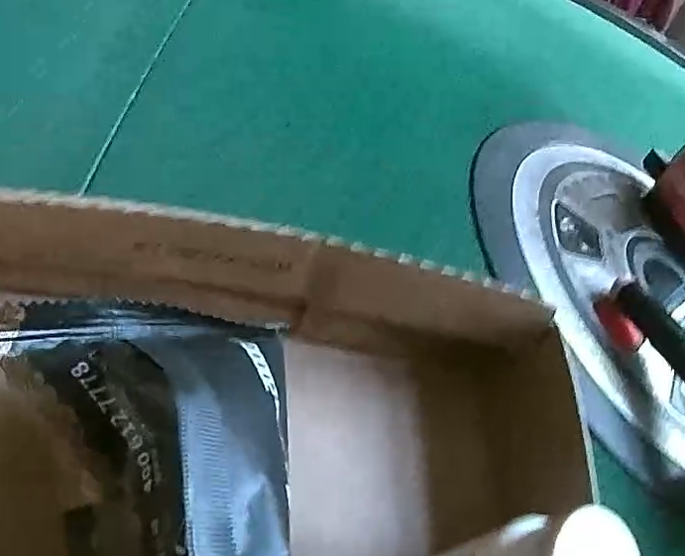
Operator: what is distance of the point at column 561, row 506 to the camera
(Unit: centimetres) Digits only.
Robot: 14.8
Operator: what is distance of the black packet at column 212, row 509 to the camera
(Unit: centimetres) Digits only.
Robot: 9.6
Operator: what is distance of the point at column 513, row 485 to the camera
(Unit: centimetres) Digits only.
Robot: 16.8
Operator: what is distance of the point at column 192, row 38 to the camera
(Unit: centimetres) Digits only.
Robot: 28.3
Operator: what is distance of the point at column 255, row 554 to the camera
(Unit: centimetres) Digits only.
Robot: 9.5
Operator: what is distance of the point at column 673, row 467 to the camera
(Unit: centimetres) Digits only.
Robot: 21.4
